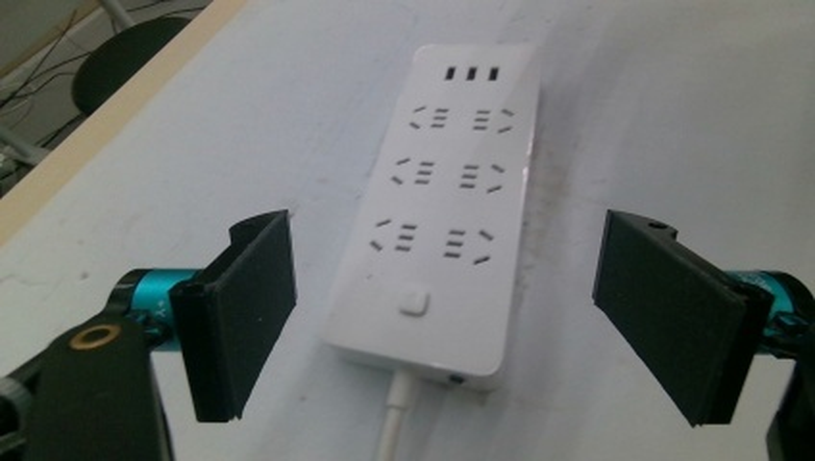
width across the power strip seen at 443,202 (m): 0.088
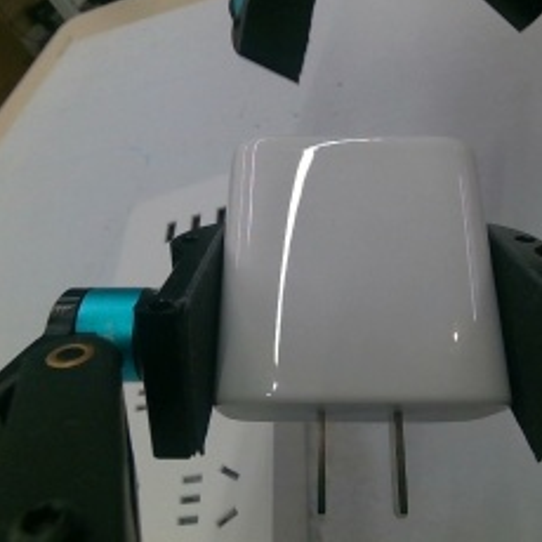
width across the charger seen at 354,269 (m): 0.048
